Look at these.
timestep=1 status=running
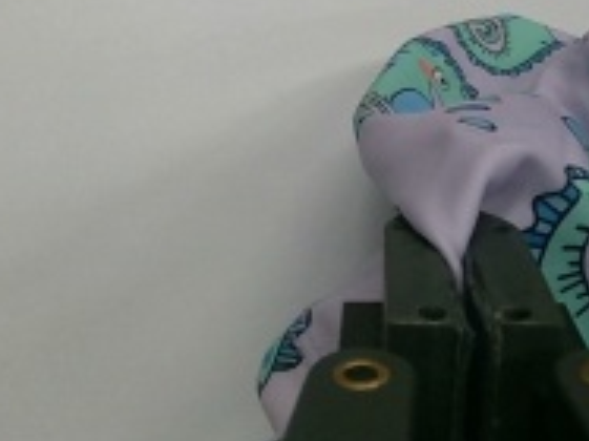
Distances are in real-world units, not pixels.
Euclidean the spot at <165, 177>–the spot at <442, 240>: 174 mm
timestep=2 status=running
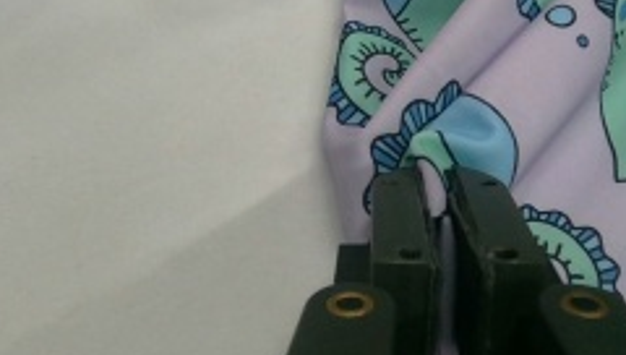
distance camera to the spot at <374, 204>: 84 mm
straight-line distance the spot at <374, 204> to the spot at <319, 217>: 33 mm
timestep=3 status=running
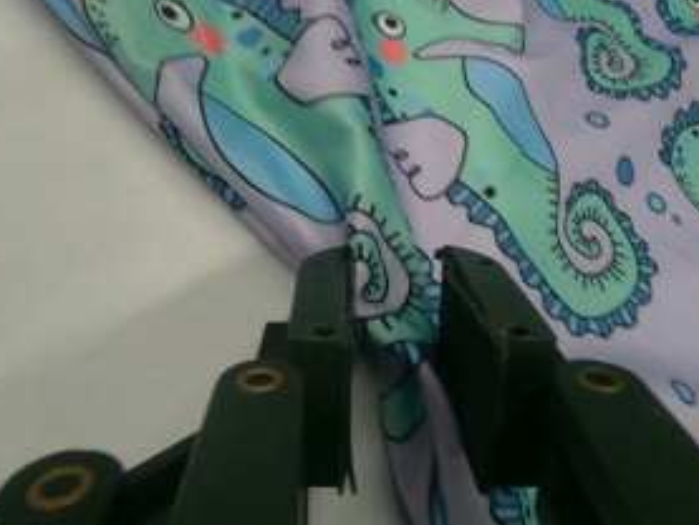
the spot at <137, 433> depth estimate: 94 mm
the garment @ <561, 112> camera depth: 152 mm
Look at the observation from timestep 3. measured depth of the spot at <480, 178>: 136 mm
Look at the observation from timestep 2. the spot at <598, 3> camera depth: 107 mm
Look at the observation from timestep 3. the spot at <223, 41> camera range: 125 mm
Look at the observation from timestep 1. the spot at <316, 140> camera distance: 289 mm
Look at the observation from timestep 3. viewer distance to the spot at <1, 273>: 97 mm
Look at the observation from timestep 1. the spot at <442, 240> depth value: 100 mm
